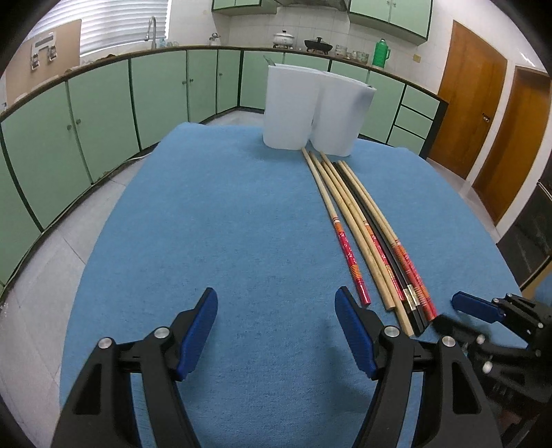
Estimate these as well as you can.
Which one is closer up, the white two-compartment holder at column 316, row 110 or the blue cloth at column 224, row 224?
The blue cloth.
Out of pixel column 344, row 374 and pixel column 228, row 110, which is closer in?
Pixel column 344, row 374.
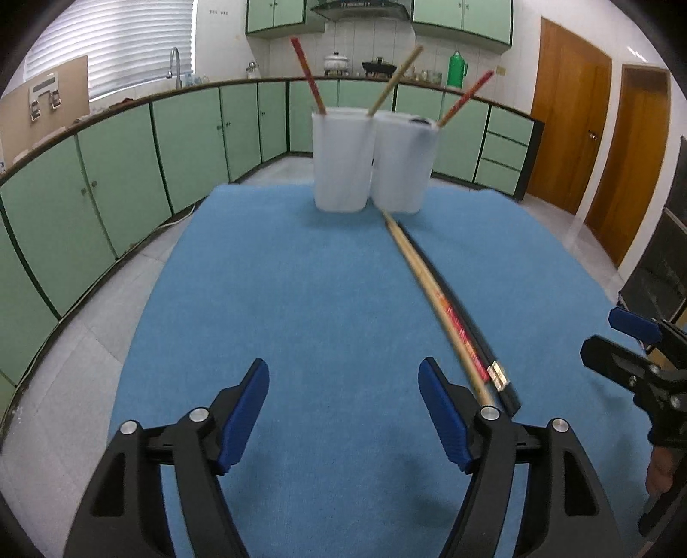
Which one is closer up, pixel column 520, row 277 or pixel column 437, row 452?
Pixel column 437, row 452.
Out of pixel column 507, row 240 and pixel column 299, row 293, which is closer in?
Pixel column 299, row 293.
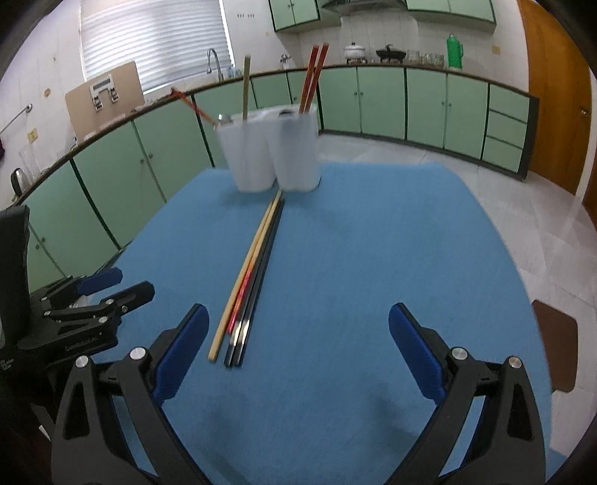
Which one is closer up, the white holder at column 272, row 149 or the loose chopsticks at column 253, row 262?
The loose chopsticks.
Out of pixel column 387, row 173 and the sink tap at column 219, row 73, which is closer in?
Pixel column 387, row 173.
